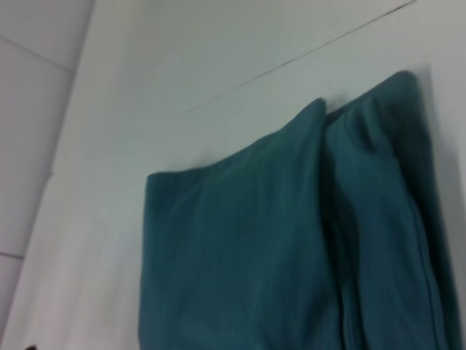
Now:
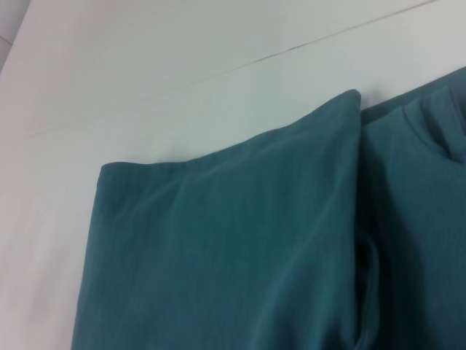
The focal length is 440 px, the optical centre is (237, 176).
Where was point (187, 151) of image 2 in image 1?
[208, 157]
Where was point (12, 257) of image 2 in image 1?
[92, 253]
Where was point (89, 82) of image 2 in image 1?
[134, 105]
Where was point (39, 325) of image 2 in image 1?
[117, 301]
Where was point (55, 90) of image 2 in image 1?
[109, 113]
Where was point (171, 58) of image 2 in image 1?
[192, 80]
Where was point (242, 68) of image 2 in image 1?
[244, 84]
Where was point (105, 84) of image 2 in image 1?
[145, 106]
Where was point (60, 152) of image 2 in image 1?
[118, 166]
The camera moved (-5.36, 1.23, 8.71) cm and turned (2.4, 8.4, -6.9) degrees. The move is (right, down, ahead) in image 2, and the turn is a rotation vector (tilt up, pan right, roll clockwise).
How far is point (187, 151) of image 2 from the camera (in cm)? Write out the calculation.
Same point in image 1: (208, 157)
Lens distortion: small
With the camera's turn undone = (208, 157) rotated by (-2.4, -8.4, 6.9) degrees = (144, 168)
Parallax in x = 144 - 187 = -43 px
Pixels from centre = 144 - 237 = -93 px
Depth = (focal length * move right - pixels from centre * move ahead) / parallax = (440 * (-5.36) - (-93) * 8.71) / (-43) = (-2358.4 - (-810.03)) / (-43) = -1548.37 / (-43) = 36.0 cm
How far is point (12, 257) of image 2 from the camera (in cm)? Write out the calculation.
Same point in image 1: (92, 253)
Lens distortion: small
With the camera's turn undone = (92, 253) rotated by (-2.4, -8.4, 6.9) degrees = (5, 254)
Parallax in x = 5 - 12 = -7 px, too small to triangulate
Estimated depth ≈ 46.3 cm
